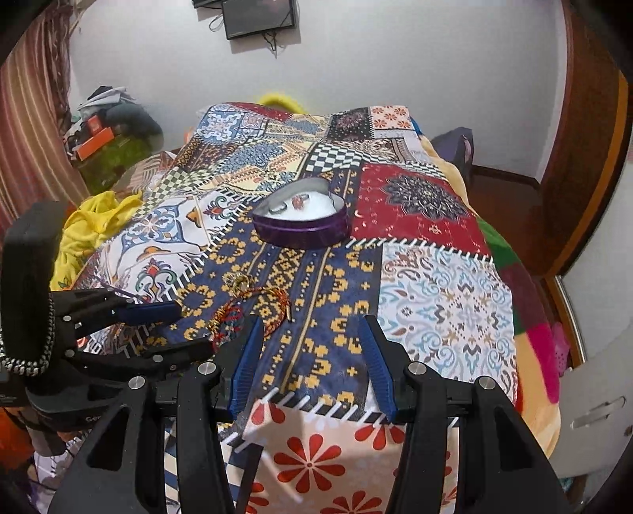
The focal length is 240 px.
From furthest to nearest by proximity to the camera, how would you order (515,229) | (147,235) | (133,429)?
1. (515,229)
2. (147,235)
3. (133,429)

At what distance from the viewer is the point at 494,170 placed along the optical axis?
4.490 ft

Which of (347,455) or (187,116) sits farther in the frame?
(187,116)

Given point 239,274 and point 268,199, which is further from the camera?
point 268,199

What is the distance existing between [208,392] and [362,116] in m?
0.821

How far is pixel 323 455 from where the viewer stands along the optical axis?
0.365ft

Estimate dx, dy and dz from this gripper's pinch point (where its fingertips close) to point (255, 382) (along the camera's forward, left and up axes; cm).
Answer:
(1.7, 3.7, -4.4)

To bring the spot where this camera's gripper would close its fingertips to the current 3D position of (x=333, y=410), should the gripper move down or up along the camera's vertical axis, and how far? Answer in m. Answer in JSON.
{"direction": "down", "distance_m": 0.054}

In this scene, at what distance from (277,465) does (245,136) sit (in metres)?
0.717

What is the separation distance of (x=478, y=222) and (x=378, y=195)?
0.449ft

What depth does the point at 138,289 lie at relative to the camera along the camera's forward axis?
20.0cm

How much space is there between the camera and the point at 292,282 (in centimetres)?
21.6

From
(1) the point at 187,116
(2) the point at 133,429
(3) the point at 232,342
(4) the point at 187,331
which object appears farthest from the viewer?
(1) the point at 187,116

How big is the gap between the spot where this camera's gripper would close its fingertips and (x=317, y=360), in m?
0.042

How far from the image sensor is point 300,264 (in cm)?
23.0

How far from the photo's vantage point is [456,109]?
1.112m

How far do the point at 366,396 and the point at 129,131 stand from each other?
1.926m

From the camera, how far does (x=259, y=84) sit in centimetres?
117.3

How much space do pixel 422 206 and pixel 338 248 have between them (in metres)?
0.121

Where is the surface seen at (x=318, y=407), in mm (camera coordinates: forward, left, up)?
(132, -6, -90)

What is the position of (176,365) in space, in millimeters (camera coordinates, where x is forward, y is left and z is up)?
(131, 86, -67)

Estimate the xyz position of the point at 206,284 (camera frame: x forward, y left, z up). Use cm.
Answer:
(23.2, 10.4, -2.4)

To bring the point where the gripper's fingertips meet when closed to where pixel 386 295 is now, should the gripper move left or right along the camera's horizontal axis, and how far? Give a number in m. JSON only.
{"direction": "right", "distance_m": 0.059}

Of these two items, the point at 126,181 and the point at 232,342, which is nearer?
the point at 232,342

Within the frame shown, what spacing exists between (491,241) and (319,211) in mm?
203

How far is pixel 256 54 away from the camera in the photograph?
1019mm

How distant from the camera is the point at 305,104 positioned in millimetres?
1267
